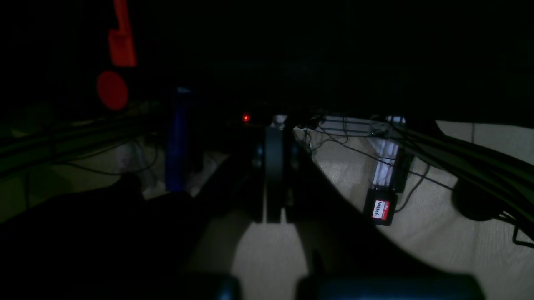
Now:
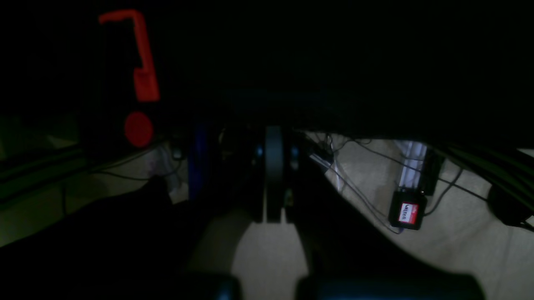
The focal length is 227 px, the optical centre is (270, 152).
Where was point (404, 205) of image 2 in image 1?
[377, 202]
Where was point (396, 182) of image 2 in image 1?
[370, 180]
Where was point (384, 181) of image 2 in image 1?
[359, 179]
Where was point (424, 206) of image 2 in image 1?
[395, 203]
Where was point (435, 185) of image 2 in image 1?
[405, 183]
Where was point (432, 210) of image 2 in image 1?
[402, 206]
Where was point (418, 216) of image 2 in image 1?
[389, 212]
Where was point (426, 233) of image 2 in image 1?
[396, 229]
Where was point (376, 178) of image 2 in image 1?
[351, 176]
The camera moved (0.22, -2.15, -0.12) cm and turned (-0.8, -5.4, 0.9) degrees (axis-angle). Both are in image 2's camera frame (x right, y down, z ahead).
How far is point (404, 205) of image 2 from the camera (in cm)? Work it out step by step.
In image 1: (377, 202)
Lens distortion: small
With the camera's turn undone = (377, 202) rotated by (0.8, 5.4, -0.9) degrees = (405, 199)
Shift in y = 199 - 205 = -6 px, too small to triangulate
Depth ≈ 86.0 cm
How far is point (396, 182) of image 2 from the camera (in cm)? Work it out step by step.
In image 1: (370, 180)
Lens distortion: small
With the camera's turn undone = (370, 180) rotated by (0.8, 5.4, -0.9) degrees = (397, 176)
Shift in y = 176 - 182 = -6 px, too small to triangulate
Depth ≈ 88.7 cm
